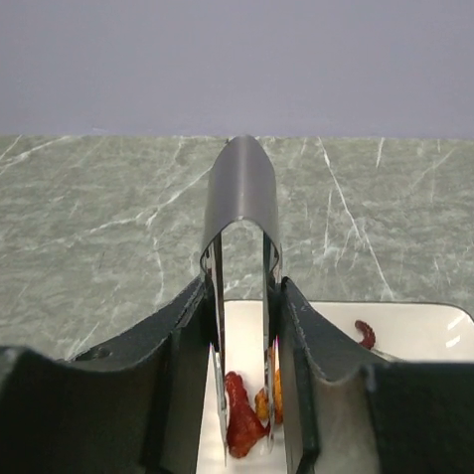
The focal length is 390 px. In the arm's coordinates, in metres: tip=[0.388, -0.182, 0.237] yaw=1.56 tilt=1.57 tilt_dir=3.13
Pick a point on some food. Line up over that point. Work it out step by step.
Food: at (246, 429)
Spot straight below the gripper: (241, 418)
Error right in the picture ≈ 0.004 m
Error up in the picture ≈ -0.008 m
Picture right, in the arm's axes = (cos(yaw), sin(yaw)) = (cos(1.56), sin(1.56)) = (0.011, 1.000)
Picture up, in the arm's axes = (-sin(yaw), cos(yaw)) = (-1.000, 0.011)
Move = error right × picture right + error up × picture up = 0.004 × (0.011, 1.000) + (-0.008) × (-1.000, 0.011) = (0.008, 0.004) m
Goal = tip + move = (0.388, -0.182) + (0.008, 0.004) = (0.396, -0.178) m
Distance to move = √(0.008² + 0.004²) = 0.009 m
Lined up already (within 0.02 m)? 0.009 < 0.02, so yes
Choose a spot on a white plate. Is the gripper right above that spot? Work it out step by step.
White plate: at (420, 332)
Spot straight below the gripper: (241, 418)
Error right in the picture ≈ 0.161 m
Error up in the picture ≈ 0.081 m
Picture right, in the arm's axes = (cos(yaw), sin(yaw)) = (cos(1.56), sin(1.56)) = (0.011, 1.000)
Picture up, in the arm's axes = (-sin(yaw), cos(yaw)) = (-1.000, 0.011)
Move = error right × picture right + error up × picture up = 0.161 × (0.011, 1.000) + 0.081 × (-1.000, 0.011) = (-0.079, 0.162) m
Goal = tip + move = (0.388, -0.182) + (-0.079, 0.162) = (0.309, -0.020) m
Distance to move = √((-0.079)² + 0.162²) = 0.180 m
Lined up (within 0.02 m)? 0.180 ≥ 0.02, so no
